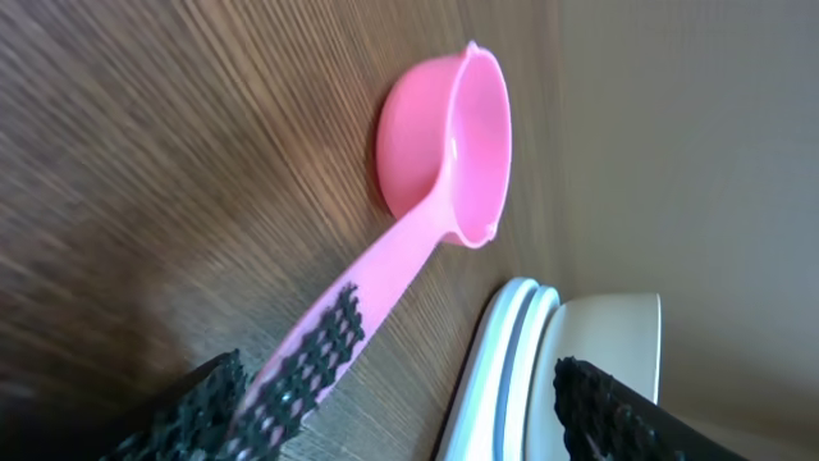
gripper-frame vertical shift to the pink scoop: Up 1.7 in
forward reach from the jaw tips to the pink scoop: 2.3 in
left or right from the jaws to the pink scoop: Right
